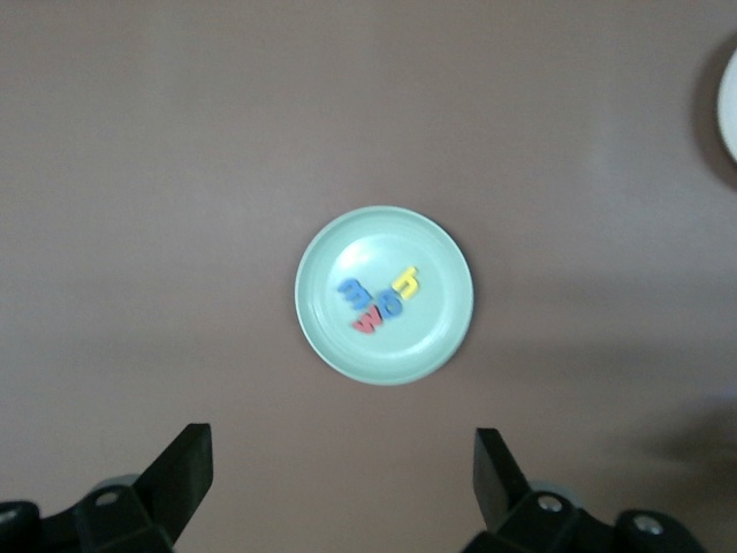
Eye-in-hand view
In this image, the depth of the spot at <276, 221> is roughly 53.4 cm.
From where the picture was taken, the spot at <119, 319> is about 56.5 cm away.
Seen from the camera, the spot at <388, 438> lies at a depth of 53.8 cm.
